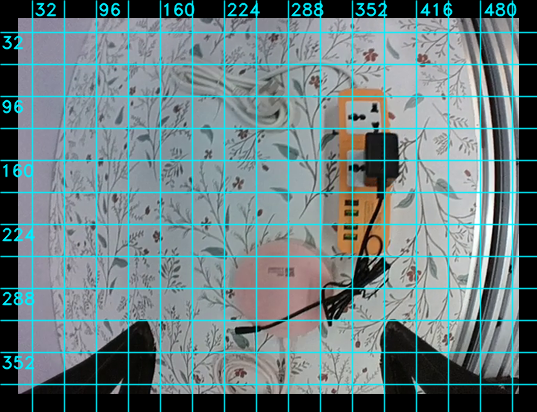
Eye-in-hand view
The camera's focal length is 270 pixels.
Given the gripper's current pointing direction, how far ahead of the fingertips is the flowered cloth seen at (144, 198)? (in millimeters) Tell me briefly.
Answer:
253mm ahead.
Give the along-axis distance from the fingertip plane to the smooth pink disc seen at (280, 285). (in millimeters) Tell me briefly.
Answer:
133mm forward.
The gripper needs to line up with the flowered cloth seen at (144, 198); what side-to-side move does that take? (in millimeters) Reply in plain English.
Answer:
170mm left to line up with the flowered cloth seen at (144, 198).
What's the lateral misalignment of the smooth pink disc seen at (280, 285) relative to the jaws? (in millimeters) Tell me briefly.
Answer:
Probably 13mm right.
